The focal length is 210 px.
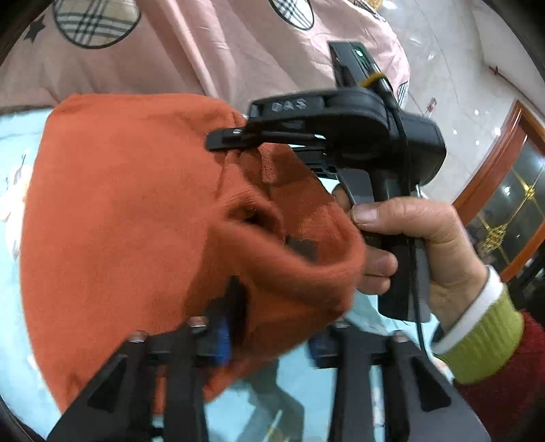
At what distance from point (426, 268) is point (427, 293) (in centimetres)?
1.6

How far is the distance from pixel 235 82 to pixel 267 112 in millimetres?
208

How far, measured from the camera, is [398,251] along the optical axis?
0.359 ft

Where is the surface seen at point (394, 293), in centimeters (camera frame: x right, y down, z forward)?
(7.8, 4.0, 10.9)

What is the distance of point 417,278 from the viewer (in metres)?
0.099

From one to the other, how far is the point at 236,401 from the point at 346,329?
9.5 centimetres

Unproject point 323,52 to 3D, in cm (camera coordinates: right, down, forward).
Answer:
(9.1, -29.0, 24.6)

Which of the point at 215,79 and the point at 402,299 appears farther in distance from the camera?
the point at 215,79

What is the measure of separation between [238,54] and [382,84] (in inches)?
8.69

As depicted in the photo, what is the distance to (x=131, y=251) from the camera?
0.113m

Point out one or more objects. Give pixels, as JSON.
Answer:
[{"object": "orange knit sweater", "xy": [112, 218]}]

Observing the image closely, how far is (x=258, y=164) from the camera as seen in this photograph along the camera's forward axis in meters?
0.133

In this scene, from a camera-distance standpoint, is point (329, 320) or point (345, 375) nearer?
point (345, 375)

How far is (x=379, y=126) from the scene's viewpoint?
0.258 feet

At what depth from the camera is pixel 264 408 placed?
102 mm

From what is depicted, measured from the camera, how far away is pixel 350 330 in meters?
0.069

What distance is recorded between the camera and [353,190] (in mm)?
120

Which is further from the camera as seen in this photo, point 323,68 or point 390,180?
point 323,68
